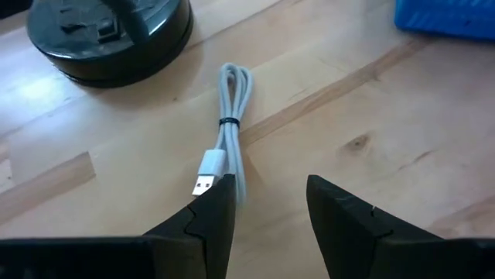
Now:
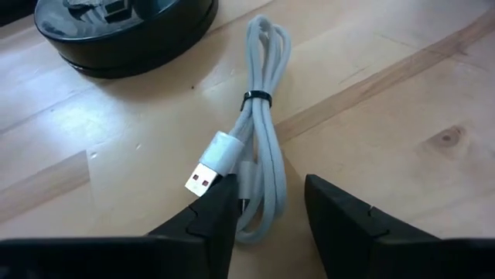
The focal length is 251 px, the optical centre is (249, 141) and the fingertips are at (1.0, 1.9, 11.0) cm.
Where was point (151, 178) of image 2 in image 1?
[149, 174]
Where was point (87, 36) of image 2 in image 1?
[82, 55]
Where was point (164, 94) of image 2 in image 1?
[151, 104]
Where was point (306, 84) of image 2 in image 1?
[266, 98]
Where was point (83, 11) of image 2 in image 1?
[74, 28]
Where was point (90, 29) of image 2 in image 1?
[84, 49]
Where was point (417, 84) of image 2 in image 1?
[343, 102]
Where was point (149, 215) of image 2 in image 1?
[151, 205]
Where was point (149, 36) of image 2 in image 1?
[136, 56]
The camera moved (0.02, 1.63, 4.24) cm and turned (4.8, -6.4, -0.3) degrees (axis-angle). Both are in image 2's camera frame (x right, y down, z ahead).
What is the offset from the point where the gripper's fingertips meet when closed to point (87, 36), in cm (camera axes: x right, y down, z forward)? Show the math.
Same point in image 1: (82, 55)
Lens distortion: small
Without the rotation = (82, 55) rotated by (-4.8, 6.4, 0.3) degrees = (123, 82)
Shift in y = 82 - 36 = 46 px
Pixels from centre = 82 - 141 = -59 px
Depth = (focal length * move down - pixels from centre * move ahead) / shift = (251 * 1.63 - (-59) * 4.24) / 46 = (409.13 - (-250.16)) / 46 = 659.29 / 46 = 14.3 cm
Right of the camera ~ -9.4 cm
Down from the camera ~ -6.1 cm
From the fingertips = (right, down, depth) - fingertips = (-9.4, -6.1, 14.3) - (1.0, 1.9, 11.0) = (-10.4, -8.0, 3.3) cm
Would closing now pinch that exact spot? no
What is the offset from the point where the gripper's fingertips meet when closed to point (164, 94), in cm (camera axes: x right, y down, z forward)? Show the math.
Same point in image 1: (151, 104)
Lens distortion: small
Without the rotation = (151, 104) rotated by (-4.8, 6.4, 0.3) degrees = (183, 126)
Shift in y = 126 - 94 = 32 px
Pixels from centre = 126 - 141 = -15 px
Depth = (focal length * move down - pixels from centre * move ahead) / shift = (251 * 1.63 - (-15) * 4.24) / 32 = (409.13 - (-63.6)) / 32 = 472.73 / 32 = 14.8 cm
Right of the camera = (x - centre x) * depth / focal length = (164 - 249) * 14.8 / 251 = -5.0 cm
Down from the camera = (y - centre y) * depth / focal length = (94 - 141) * 14.8 / 251 = -2.8 cm
From the fingertips = (right, down, depth) - fingertips = (-5.0, -2.8, 14.8) - (1.0, 1.9, 11.0) = (-6.0, -4.7, 3.8) cm
Would closing now pinch that exact spot? no
